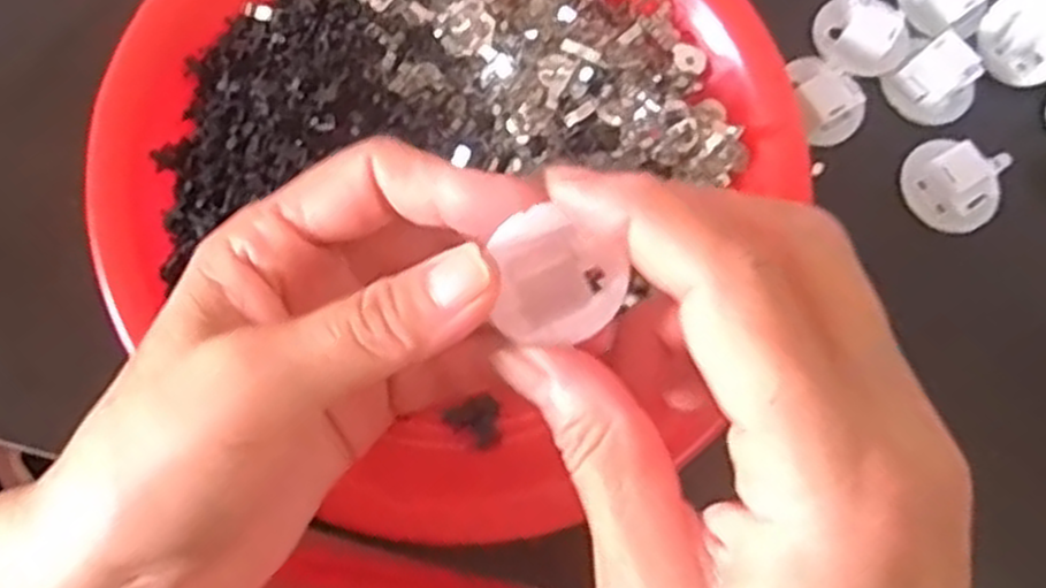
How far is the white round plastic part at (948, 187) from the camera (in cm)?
31.6
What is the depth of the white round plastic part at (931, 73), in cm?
32.6
